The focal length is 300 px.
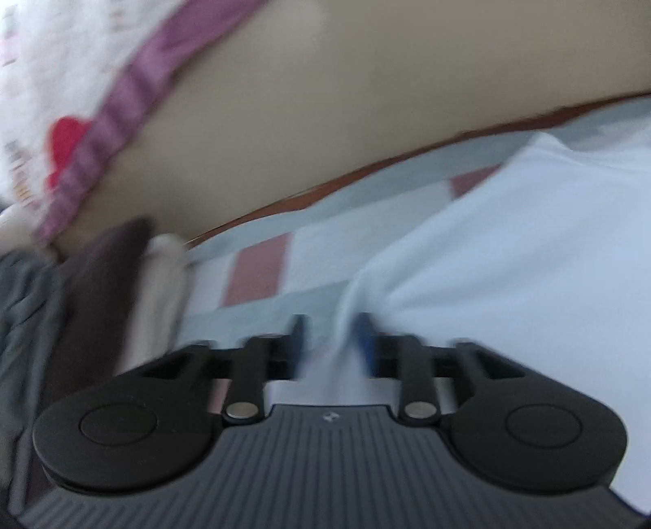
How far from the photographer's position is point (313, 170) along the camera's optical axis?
10.85 inches

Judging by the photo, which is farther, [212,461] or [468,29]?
[468,29]

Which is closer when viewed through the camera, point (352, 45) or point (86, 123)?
point (352, 45)

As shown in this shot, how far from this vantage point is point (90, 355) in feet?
0.552

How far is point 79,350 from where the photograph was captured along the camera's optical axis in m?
0.162

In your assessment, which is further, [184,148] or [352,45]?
[184,148]

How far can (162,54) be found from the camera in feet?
0.570

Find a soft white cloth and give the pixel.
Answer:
[508, 252]

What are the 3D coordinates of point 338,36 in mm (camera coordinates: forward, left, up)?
(175, -6, 156)

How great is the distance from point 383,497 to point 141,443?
0.049 meters

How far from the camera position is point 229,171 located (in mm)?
283

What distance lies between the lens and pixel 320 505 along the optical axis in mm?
37

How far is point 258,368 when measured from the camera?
0.078m

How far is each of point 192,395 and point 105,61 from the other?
0.942ft

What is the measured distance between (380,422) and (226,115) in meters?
0.257

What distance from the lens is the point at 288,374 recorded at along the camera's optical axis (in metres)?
0.090

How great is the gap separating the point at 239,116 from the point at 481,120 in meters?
0.205

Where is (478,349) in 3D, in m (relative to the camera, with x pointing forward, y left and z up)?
(0.085, -0.047, -0.030)
